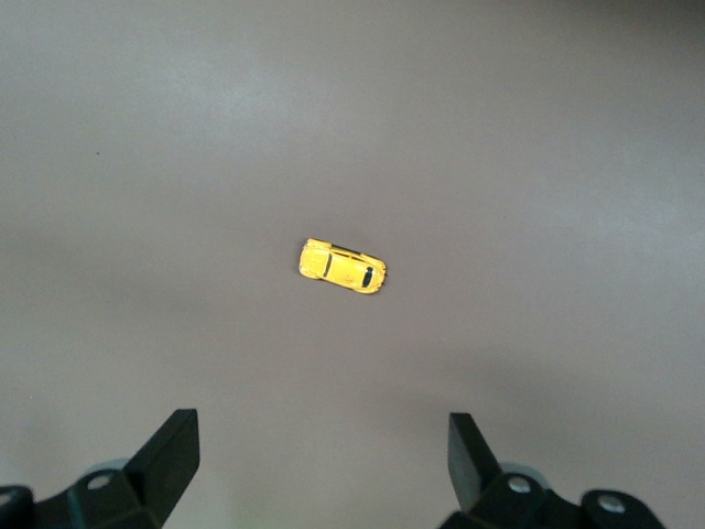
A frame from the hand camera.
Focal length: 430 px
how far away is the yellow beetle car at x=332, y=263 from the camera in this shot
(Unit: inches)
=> 20.4 in
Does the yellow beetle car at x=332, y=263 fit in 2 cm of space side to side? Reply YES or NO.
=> NO
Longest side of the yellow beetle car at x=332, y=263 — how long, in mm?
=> 106 mm
